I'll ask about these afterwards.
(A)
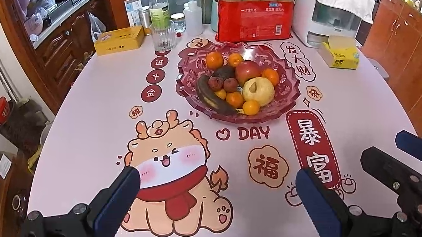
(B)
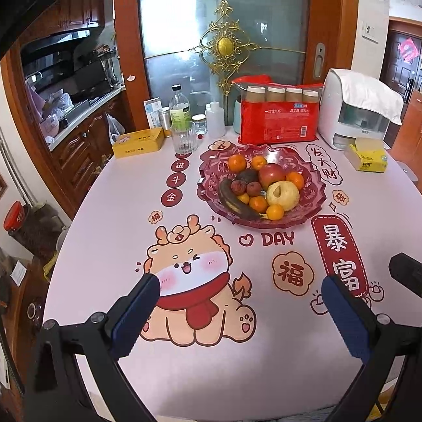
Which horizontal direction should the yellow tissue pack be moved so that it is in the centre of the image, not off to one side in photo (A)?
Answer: Left.
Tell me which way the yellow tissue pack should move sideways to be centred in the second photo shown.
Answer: Left.
